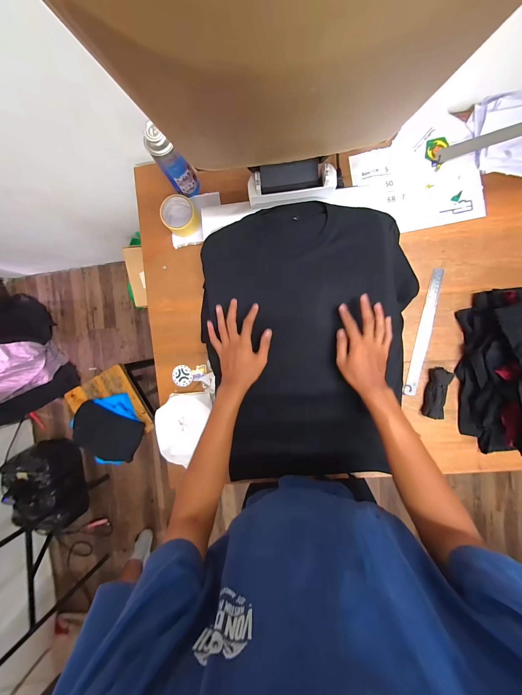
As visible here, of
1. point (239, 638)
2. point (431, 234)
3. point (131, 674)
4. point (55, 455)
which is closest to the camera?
point (131, 674)

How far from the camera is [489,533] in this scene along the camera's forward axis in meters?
1.443

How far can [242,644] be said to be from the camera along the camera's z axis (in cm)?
21.7

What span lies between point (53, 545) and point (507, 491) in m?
2.803

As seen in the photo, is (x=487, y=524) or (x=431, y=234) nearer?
(x=431, y=234)

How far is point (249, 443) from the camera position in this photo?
72.6cm

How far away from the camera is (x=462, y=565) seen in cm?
27.2

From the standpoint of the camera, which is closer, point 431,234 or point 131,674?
point 131,674

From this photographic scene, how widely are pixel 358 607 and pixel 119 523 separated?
1.943 metres

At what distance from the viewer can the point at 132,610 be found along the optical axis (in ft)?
0.800

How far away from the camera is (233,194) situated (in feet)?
2.105

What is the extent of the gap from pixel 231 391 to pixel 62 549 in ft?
6.929

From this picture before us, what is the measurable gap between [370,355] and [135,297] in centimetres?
105.1

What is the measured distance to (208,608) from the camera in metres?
0.268

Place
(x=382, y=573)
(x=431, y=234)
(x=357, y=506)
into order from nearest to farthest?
1. (x=382, y=573)
2. (x=357, y=506)
3. (x=431, y=234)

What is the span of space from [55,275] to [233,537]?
1.911 m

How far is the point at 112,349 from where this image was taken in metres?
1.540

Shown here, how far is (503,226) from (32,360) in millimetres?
2222

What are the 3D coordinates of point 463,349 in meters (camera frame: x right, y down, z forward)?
(0.512, 0.004, 0.617)

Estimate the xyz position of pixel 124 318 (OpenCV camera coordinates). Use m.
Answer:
(-0.852, -0.183, 1.523)

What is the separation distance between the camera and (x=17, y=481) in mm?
1317

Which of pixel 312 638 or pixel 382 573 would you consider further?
pixel 382 573

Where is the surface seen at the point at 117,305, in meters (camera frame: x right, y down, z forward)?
(-0.904, -0.266, 1.539)
